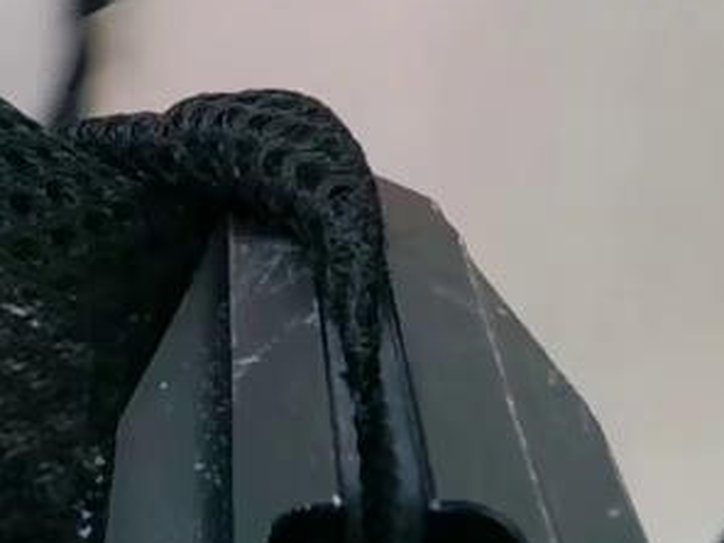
| camera-to-point (94, 294) distance | 3.2 inches |
| Euclidean distance point (331, 262) to point (505, 407) | 0.6 inches |
| farther from viewpoint point (333, 373) vs point (130, 218) | point (130, 218) |
